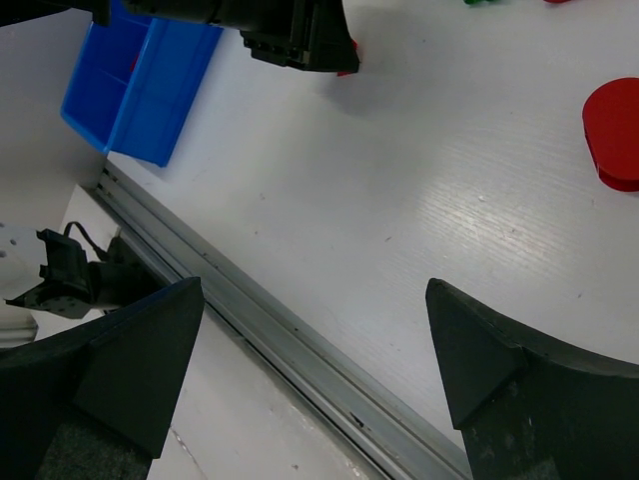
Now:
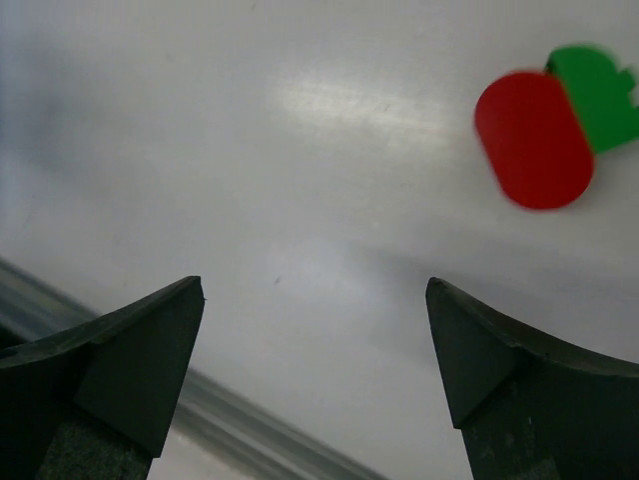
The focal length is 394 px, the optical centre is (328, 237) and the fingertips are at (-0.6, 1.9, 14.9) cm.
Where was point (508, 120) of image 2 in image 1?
[610, 113]
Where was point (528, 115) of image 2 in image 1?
[627, 110]
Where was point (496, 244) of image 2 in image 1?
[590, 221]
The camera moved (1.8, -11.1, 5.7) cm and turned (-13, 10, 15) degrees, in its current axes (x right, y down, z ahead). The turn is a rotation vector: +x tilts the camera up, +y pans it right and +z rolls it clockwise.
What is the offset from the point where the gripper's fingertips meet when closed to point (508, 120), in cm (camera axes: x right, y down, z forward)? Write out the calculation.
Same point in image 1: (610, 113)
Lens distortion: small
With the camera's turn undone = (610, 113) rotated by (13, -10, -15) degrees = (491, -40)
Parallax in y = -40 - 120 = -160 px
Pixels from centre = -40 - 237 = -277 px
Depth = (focal length * move down - pixels from centre * move ahead) / parallax = (394 * (-11.1) - (-277) * 5.7) / (-160) = (-4373.4 - (-1578.9)) / (-160) = -2794.5 / (-160) = 17.5 cm
Right of the camera ~ 8.1 cm
Down from the camera ~ -5.2 cm
Offset = (right, down, depth) - fingertips = (8.1, -5.2, 17.5) - (-0.6, 1.9, 14.9) = (8.7, -7.1, 2.6) cm
Would closing now pinch that exact spot? no
